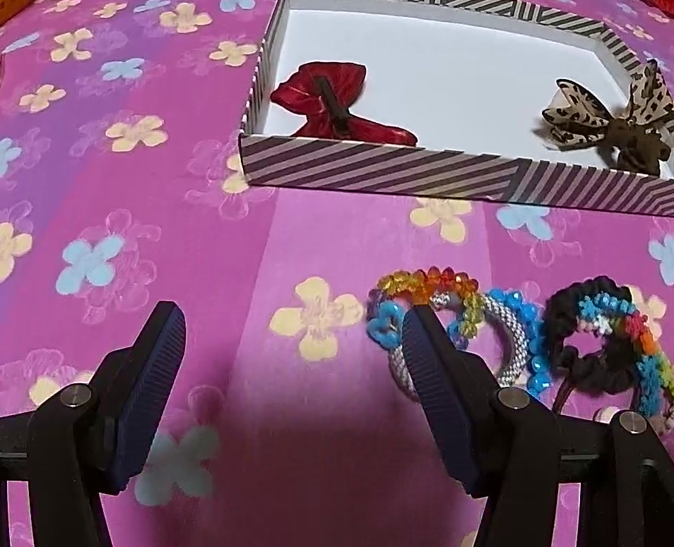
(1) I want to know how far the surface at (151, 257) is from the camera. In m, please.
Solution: 0.205 m
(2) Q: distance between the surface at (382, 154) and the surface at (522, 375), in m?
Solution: 0.126 m
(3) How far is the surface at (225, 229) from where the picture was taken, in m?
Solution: 0.218 m
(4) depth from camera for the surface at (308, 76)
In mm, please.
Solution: 258 mm
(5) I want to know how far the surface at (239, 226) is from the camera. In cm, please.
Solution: 21.9 cm
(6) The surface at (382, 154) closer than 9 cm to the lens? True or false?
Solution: False
